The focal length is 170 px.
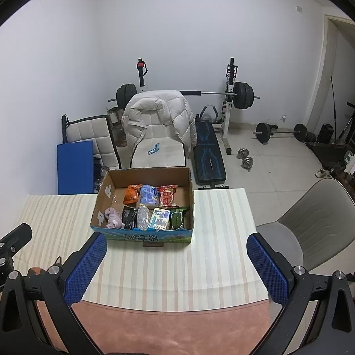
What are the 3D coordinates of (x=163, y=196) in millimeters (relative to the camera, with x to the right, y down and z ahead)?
(-53, 70, 620)

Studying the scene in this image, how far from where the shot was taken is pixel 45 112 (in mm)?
792

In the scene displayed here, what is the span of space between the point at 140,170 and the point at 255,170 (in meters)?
1.493

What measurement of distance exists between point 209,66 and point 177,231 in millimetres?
1956

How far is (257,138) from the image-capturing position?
83.96 inches

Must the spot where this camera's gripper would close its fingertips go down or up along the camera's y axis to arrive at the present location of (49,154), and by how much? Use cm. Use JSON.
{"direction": "up", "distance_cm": 21.0}

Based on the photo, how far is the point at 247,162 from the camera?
5.539ft

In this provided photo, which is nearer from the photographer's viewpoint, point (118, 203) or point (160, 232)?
point (160, 232)

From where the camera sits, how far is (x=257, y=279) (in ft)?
1.393

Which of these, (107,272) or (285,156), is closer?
(107,272)

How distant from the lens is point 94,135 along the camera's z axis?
1.072 m

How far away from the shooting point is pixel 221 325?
335 mm

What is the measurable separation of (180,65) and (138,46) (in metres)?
0.543

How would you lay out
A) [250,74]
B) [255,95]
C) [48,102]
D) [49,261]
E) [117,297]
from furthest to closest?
[255,95] → [250,74] → [48,102] → [49,261] → [117,297]

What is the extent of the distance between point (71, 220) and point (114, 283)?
33.6 cm

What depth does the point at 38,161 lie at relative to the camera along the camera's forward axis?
78.0 cm

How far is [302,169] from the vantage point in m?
1.755

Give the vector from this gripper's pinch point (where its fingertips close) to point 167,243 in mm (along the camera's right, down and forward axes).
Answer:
(-32, 179, 408)

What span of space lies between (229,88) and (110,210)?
1.741 m

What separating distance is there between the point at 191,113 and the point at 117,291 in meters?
1.308

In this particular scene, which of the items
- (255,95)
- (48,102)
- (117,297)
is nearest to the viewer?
(117,297)

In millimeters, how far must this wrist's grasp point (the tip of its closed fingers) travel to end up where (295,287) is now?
95

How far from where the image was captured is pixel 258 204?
1423 millimetres

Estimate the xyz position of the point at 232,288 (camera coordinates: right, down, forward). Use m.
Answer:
(0.172, 0.340, 0.416)

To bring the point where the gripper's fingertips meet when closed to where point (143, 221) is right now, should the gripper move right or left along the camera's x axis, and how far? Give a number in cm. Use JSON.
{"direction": "left", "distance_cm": 11.3}

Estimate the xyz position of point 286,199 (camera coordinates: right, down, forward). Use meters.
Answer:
(1.112, 0.205, 1.445)

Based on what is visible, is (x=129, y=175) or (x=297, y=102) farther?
(x=297, y=102)
